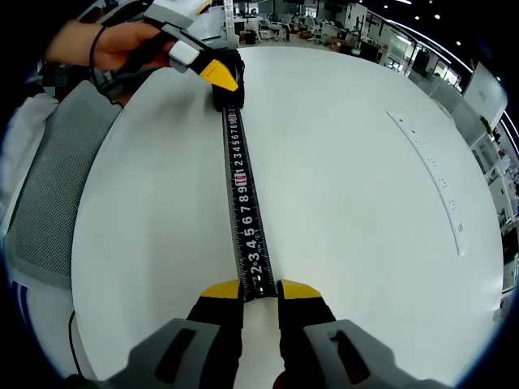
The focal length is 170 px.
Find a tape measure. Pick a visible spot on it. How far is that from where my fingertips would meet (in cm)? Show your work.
Where the fingertips would meet: at (267, 278), depth ≈ 12.5 cm
Tape measure: at (251, 251), depth ≈ 11.9 cm
Ahead = object depth - fingertip depth = 11.9 - 12.5 = -0.6 cm
Right of the fingertips ≈ -1.2 cm
Down from the fingertips ≈ -2.5 cm
Total distance = √(ahead² + right² + down²) = √((-0.6)² + (-1.2)² + (-2.5)²) = 2.8 cm
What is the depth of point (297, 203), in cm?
15.8
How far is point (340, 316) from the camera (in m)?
0.11
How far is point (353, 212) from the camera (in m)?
0.15
